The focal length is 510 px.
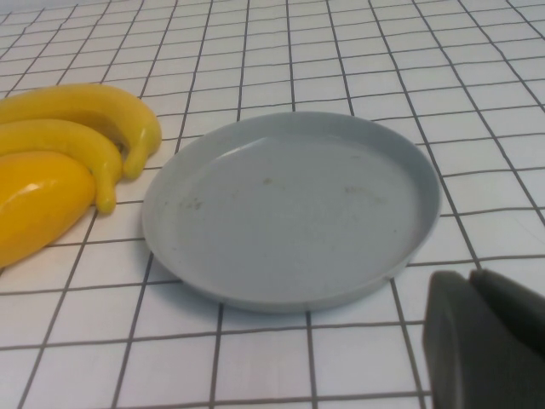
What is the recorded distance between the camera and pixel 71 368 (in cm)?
27.8

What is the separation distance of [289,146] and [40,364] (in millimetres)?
230

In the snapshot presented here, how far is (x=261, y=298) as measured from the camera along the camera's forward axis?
0.971ft

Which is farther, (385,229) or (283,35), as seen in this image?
(283,35)

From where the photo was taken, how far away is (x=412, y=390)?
0.808 feet

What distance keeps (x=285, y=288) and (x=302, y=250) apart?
32 millimetres

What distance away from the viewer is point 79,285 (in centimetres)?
32.2

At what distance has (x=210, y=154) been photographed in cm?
39.9

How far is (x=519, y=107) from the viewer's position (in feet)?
1.36

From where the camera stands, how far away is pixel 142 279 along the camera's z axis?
1.051ft

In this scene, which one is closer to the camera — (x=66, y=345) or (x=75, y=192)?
(x=66, y=345)

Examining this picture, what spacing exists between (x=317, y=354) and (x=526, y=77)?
32.9 centimetres

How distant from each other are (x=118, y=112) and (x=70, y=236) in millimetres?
118

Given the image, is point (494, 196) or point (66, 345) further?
point (494, 196)

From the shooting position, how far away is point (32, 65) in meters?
0.59

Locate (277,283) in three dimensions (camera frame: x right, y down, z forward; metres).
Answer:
(0.004, 0.040, 0.303)

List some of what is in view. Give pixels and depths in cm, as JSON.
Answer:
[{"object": "bananas", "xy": [76, 128], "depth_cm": 40.4}]

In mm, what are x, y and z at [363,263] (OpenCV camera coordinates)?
(55, 29, 307)
